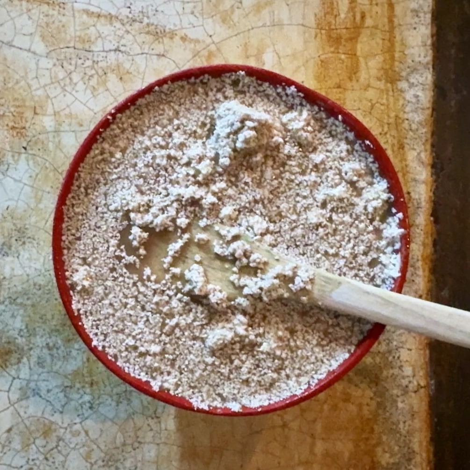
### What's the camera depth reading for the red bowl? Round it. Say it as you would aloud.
forty-one centimetres

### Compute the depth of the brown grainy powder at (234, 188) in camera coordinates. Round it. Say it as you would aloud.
forty-one centimetres

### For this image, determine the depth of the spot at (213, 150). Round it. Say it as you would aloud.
forty-one centimetres

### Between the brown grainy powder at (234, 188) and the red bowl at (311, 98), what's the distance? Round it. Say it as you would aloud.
five centimetres

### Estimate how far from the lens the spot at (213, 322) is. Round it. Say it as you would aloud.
forty centimetres

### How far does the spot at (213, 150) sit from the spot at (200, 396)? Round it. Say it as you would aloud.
eleven centimetres

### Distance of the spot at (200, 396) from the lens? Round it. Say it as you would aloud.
forty centimetres

